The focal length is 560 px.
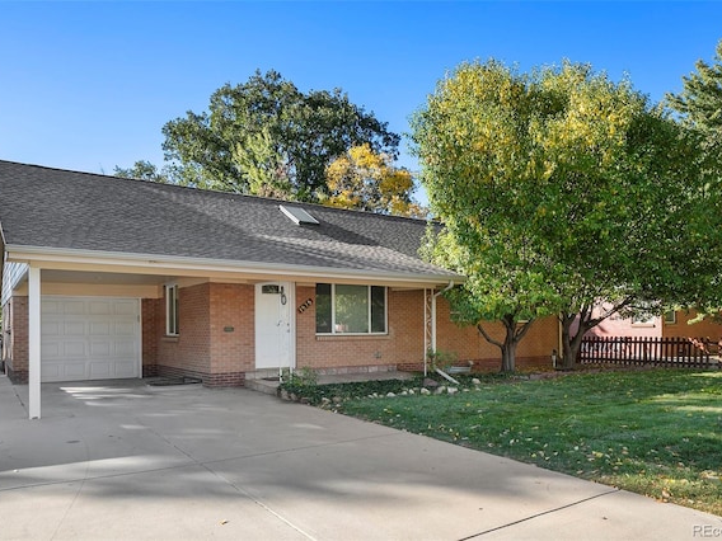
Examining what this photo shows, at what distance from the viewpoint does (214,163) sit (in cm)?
3865

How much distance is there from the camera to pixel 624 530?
4045 millimetres

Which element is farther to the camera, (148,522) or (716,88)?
(716,88)

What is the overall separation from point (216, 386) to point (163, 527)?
8.12m

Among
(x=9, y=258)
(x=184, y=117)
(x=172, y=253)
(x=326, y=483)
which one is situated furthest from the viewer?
(x=184, y=117)

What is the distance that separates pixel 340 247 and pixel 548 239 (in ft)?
16.5

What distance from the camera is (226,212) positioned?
1446 cm

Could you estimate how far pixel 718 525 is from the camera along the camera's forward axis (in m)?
4.09

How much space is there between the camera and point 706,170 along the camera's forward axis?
14.3 m

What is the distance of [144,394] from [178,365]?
2.41 meters

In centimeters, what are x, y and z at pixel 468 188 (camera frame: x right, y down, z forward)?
(249, -190, 1295)

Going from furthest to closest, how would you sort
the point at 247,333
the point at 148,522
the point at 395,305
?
the point at 395,305 > the point at 247,333 > the point at 148,522

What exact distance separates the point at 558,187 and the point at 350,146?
2744cm

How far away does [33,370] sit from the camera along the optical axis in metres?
8.59

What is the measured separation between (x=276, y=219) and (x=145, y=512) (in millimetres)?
11361

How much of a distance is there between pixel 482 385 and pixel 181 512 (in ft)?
28.7

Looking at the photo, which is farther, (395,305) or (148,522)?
(395,305)

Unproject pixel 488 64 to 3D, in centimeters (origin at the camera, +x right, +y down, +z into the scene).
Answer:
(346, -559, 1514)

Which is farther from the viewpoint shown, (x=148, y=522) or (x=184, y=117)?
(x=184, y=117)

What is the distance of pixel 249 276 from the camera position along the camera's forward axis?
38.2 ft

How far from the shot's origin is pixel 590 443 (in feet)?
21.2

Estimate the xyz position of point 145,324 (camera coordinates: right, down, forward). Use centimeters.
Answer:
(-577, 145, 1509)

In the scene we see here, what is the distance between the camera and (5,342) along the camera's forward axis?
1712cm
